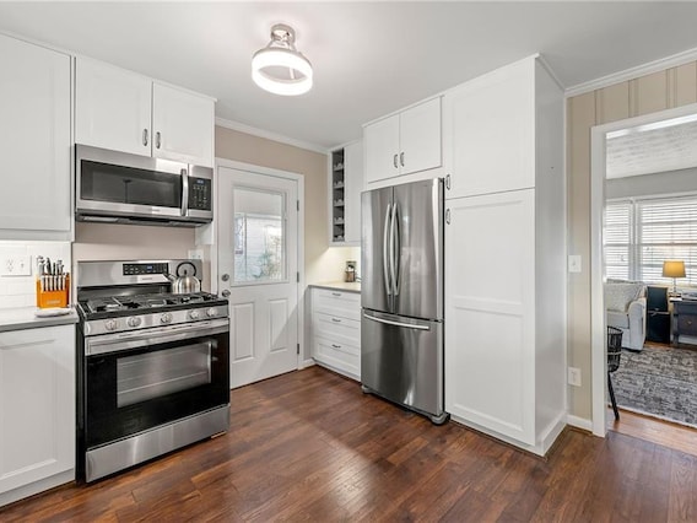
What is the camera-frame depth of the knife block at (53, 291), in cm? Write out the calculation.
Opposite edges: (53, 275), (53, 308)
True size parallel to the image plane ≈ 20.2 cm
Apparent size = 308 − 275 = 33 px
Focal length ≈ 350 px
Distance from the camera = focal length × true size ÷ apparent size = 350 × 20.2 ÷ 33 = 214.2 cm
